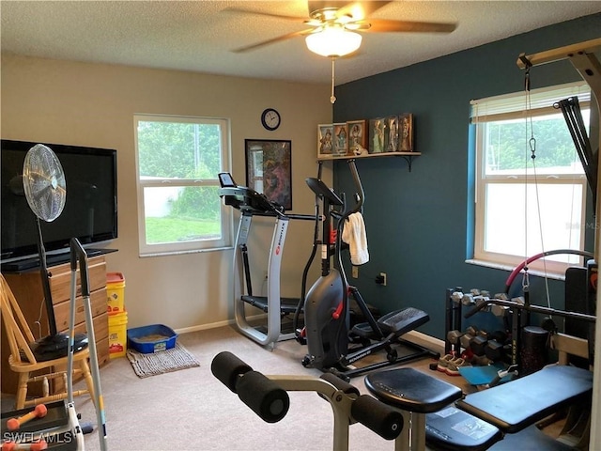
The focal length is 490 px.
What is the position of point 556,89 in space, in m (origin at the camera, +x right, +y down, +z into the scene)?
(1.59, -0.85, 3.02)

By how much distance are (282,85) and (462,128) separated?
186cm

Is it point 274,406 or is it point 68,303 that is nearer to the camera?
point 274,406

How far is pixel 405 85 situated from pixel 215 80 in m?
1.68

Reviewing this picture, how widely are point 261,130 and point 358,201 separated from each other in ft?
5.43

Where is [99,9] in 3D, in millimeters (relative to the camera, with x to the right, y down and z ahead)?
(-1087, -1163, 2619)

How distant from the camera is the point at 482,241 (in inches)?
144

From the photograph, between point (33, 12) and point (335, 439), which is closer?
point (335, 439)

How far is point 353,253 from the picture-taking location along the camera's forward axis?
11.7 ft

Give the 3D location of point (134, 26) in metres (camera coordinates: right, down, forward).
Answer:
(-1.00, -1.20, 2.93)

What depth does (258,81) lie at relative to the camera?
4.59 meters

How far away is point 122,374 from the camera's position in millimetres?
3469

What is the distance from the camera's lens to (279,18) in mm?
2793

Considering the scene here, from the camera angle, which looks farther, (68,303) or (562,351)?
(68,303)

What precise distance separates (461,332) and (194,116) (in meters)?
2.87

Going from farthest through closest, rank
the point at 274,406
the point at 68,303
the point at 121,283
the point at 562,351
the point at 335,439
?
the point at 121,283
the point at 68,303
the point at 562,351
the point at 335,439
the point at 274,406

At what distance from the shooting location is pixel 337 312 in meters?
3.36

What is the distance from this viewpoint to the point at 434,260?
156 inches

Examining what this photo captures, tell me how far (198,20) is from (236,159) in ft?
5.94

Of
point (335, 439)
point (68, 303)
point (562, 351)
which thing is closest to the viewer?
point (335, 439)

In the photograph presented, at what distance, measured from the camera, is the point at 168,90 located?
13.7 ft

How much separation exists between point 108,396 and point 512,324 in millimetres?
2637

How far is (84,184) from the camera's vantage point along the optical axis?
3.56 meters
